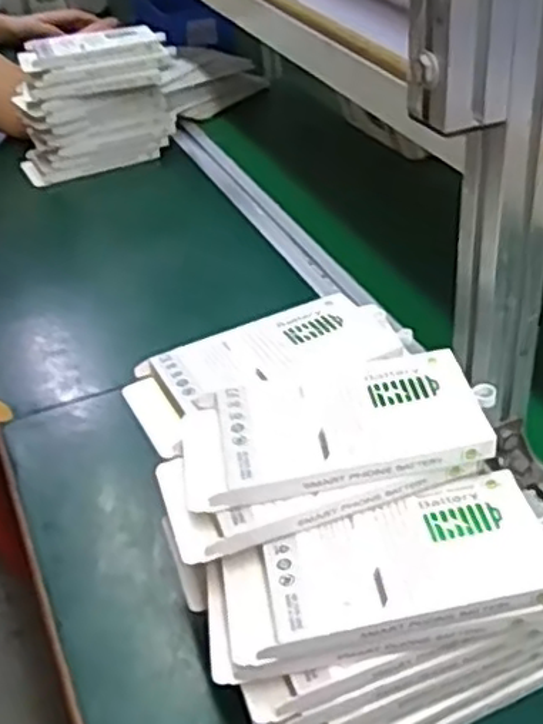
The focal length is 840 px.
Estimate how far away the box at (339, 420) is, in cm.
43.9
